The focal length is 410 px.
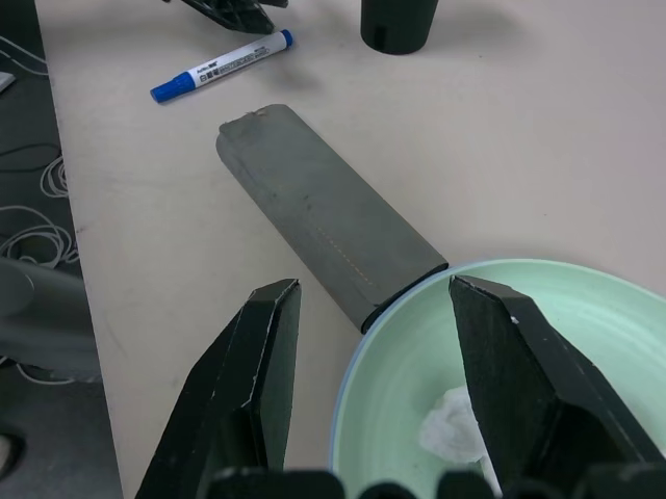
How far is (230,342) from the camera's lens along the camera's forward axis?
0.219ft

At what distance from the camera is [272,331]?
0.068m

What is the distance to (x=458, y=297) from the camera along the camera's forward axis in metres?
0.106

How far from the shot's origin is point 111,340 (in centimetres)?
16.6

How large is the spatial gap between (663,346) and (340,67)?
0.228m

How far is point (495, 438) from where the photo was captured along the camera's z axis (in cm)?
7.4

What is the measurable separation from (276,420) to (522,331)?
43 mm

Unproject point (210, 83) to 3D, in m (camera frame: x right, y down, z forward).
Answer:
(-0.073, -0.105, 0.255)

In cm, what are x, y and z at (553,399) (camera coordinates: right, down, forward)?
(3.2, 2.1, 5.7)

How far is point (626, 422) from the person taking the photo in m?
0.054

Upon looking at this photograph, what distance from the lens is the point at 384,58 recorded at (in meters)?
0.275

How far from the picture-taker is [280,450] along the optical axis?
0.235ft

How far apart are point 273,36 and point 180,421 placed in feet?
0.872

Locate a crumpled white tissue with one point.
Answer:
(458, 426)

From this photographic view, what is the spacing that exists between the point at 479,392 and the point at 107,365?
0.139 meters
